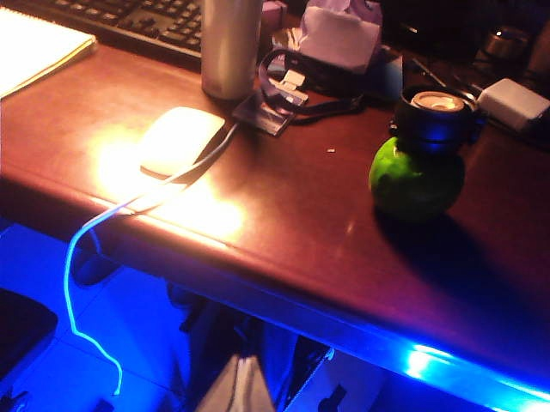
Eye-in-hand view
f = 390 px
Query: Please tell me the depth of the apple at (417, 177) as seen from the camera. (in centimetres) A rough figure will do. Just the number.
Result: 32
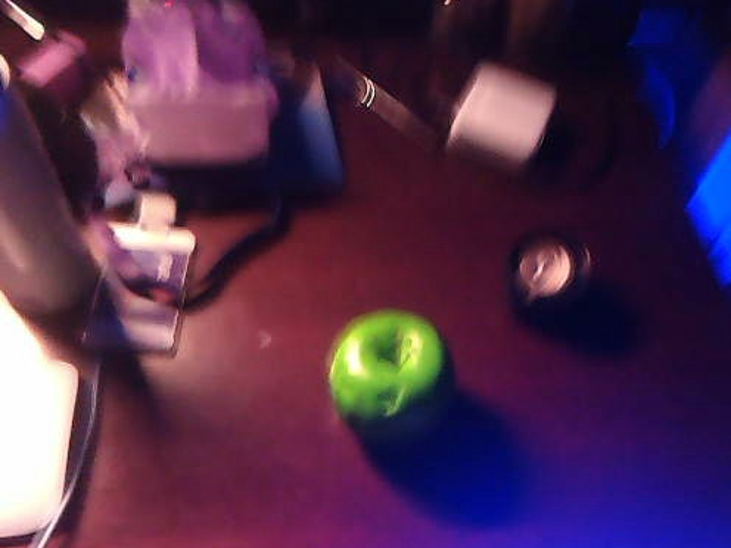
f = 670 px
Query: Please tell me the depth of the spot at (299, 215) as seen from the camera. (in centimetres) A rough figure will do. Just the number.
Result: 56
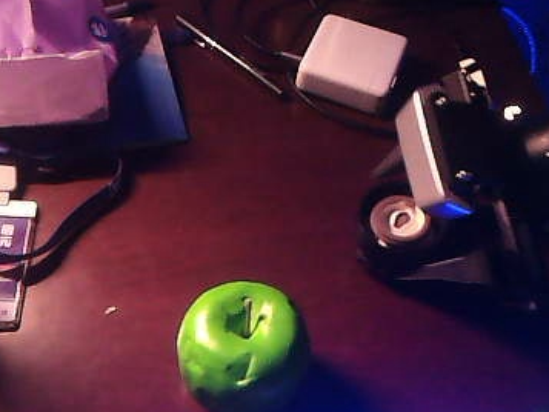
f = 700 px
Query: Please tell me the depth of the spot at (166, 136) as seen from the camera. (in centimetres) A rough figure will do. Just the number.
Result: 57
